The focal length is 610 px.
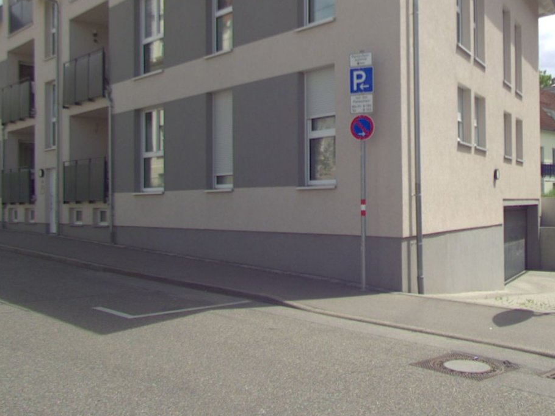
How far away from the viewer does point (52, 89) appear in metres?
21.6

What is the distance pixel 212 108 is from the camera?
13955mm

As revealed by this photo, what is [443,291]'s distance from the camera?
36.4ft

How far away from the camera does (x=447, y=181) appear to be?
37.3 feet

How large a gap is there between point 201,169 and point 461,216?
5.84 m

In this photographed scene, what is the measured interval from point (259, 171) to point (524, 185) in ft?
31.5

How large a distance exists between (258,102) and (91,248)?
7300 millimetres

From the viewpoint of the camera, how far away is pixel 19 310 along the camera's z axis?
30.2 feet

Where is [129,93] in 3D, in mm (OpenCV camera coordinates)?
(-3803, -2936, 16778)

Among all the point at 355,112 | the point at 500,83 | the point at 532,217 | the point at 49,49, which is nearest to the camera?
the point at 355,112

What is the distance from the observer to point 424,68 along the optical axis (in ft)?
33.9

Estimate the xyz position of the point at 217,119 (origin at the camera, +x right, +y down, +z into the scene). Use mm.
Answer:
(-1295, -1912, 13857)

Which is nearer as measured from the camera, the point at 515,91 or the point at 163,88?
the point at 163,88

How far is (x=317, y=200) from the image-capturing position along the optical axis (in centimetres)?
1097

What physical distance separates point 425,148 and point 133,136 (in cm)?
886

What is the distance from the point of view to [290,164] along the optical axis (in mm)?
11610

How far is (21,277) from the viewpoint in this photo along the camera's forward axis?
13.1 metres

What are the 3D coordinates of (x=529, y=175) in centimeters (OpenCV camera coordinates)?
(807, -99, 1852)

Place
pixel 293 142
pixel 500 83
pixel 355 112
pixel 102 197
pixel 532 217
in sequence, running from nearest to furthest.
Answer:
pixel 355 112
pixel 293 142
pixel 500 83
pixel 102 197
pixel 532 217

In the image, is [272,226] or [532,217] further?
[532,217]

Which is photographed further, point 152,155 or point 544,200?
point 544,200

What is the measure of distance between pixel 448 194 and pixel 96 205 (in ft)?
35.4

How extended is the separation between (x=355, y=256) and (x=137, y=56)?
30.5 ft
